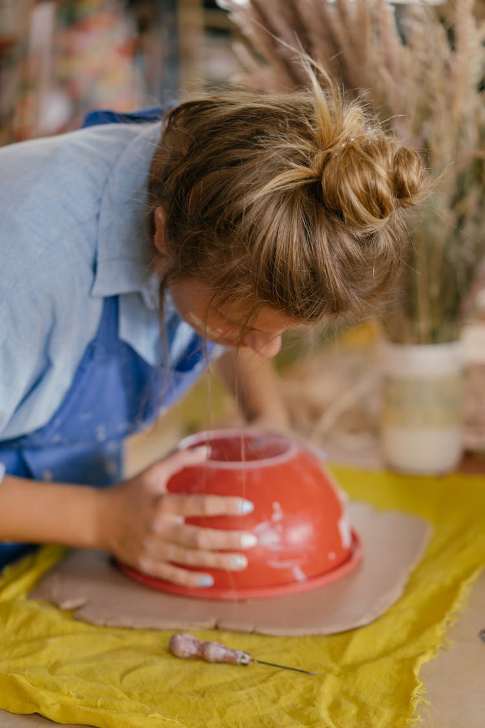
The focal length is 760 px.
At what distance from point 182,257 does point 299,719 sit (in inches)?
16.0

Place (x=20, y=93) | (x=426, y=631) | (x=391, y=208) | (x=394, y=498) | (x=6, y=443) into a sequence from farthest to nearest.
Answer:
(x=20, y=93) > (x=394, y=498) > (x=6, y=443) > (x=426, y=631) > (x=391, y=208)

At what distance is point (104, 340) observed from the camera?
848mm

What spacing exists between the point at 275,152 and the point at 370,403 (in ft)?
2.92

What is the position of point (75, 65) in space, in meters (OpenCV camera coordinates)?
(-0.43, -0.76, 1.94)

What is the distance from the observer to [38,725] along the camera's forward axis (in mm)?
618

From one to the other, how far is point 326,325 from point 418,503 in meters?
0.41

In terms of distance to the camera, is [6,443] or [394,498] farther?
[394,498]

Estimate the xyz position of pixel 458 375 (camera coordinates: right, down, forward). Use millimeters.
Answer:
(326, 17, 1143)

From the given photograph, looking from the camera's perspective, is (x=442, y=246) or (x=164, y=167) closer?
(x=164, y=167)

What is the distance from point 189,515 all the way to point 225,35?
233 centimetres

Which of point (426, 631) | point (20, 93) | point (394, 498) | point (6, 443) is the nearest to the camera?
point (426, 631)

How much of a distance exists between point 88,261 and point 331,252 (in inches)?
10.8

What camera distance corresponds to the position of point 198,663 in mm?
698

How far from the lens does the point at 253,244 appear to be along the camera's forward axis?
625mm

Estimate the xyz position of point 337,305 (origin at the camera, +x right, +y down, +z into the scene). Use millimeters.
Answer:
(84, -52, 672)

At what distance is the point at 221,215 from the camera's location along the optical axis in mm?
634

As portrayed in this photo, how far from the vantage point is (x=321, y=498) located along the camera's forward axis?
884mm

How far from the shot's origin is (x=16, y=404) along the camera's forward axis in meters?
0.78

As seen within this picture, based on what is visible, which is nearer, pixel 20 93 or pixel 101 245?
pixel 101 245

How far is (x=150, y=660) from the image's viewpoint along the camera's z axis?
0.70m

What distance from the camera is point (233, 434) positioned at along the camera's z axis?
938 mm

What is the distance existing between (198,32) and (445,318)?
1813mm
